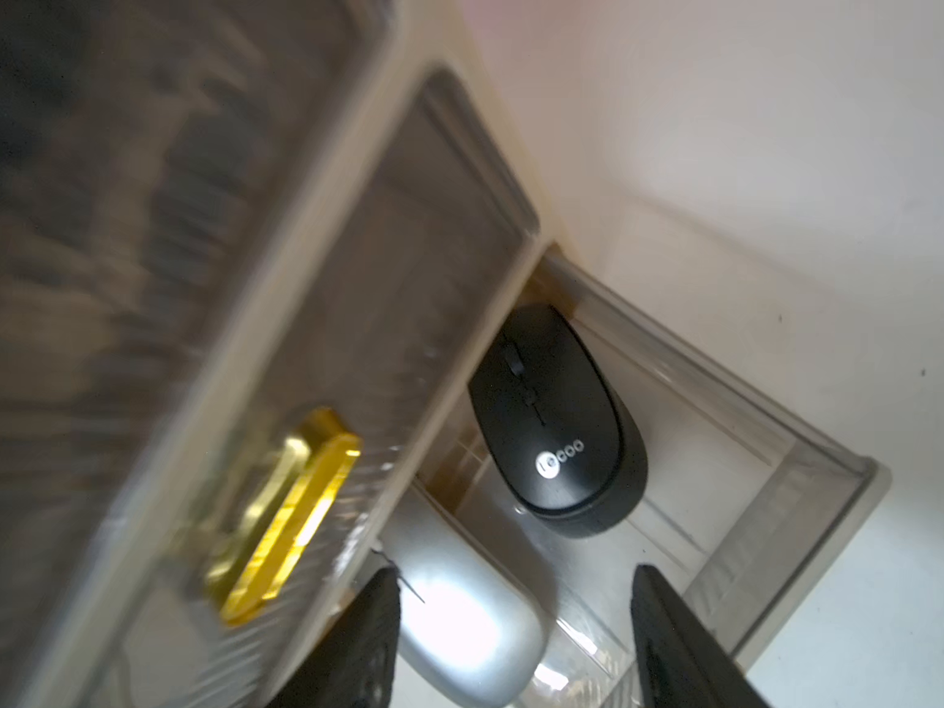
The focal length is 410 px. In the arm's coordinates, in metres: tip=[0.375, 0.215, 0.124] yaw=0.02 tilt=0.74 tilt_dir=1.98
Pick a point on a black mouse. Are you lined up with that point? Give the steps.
Black mouse: pixel (565, 442)
Where the gripper would land if lowered straight down: (571, 540)
Error right in the image ≈ 0.002 m
Error up in the image ≈ 0.036 m
Image right, in the arm's axes = (cos(yaw), sin(yaw)) = (cos(0.02), sin(0.02)) = (1.000, 0.020)
Image up, in the arm's axes = (-sin(yaw), cos(yaw)) = (-0.020, 1.000)
Move = error right × image right + error up × image up = 0.002 × (1.000, 0.020) + 0.036 × (-0.020, 1.000) = (0.001, 0.036) m
New position = tip + move = (0.375, 0.215) + (0.001, 0.036) = (0.376, 0.251) m
Distance to move = √(0.001² + 0.036²) = 0.036 m
Lined up (within 0.02 m)? 0.036 ≥ 0.02, so no
